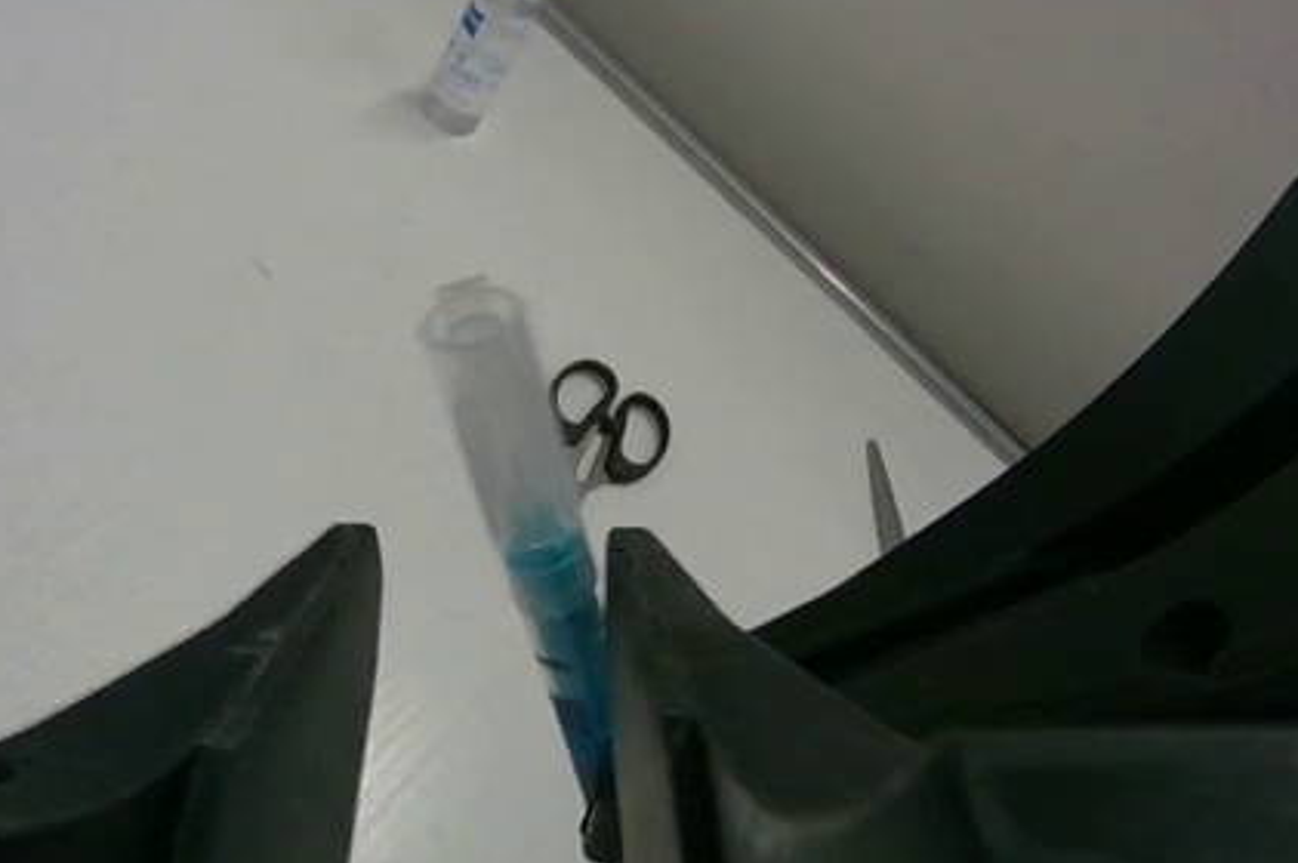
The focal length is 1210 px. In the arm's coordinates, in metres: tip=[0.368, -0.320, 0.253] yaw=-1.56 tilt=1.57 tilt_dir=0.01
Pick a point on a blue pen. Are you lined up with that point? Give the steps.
Blue pen: at (575, 667)
Spot straight below the gripper: (485, 552)
Error right in the image ≈ 0.014 m
Error up in the image ≈ -0.011 m
Image right, in the arm's axes = (cos(yaw), sin(yaw)) = (cos(-1.56), sin(-1.56)) = (0.011, -1.000)
Image up, in the arm's axes = (-sin(yaw), cos(yaw)) = (1.000, 0.011)
Move = error right * image right + error up * image up = 0.014 * (0.011, -1.000) + (-0.011) * (1.000, 0.011) = (-0.011, -0.014) m
Goal = tip + move = (0.368, -0.320) + (-0.011, -0.014) = (0.357, -0.334) m
Distance to move = sqrt((-0.011)^2 + (-0.014)^2) = 0.018 m
Lined up (within 0.02 m)? 0.018 < 0.02, so yes
